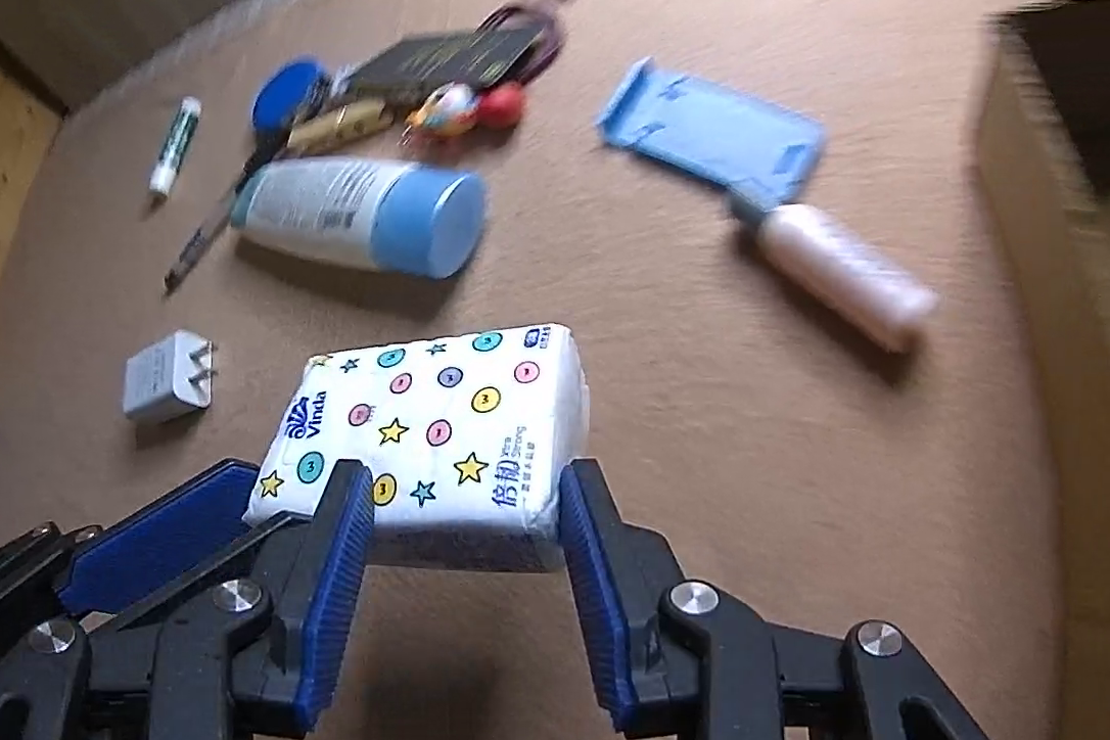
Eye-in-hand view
Input: Switching this landscape shot to portrait by rotating it 90 degrees to the right, is the blue cap at (434, 212) above or below the small white bottle at (871, 290)?
Output: above
Input: Seen from the camera, which direction should I sweep my arm to get from the small white bottle at (871, 290) over to the blue cap at (434, 212): left or right?
Output: left
Input: Would the blue cap at (434, 212) need a longer hook than the small white bottle at (871, 290) to pull it in to the camera?
Output: yes
Input: Under the rule 'ignore the blue cap at (434, 212) unless it is the farther of it and the small white bottle at (871, 290) from the lens', is the blue cap at (434, 212) ignored?
Output: no
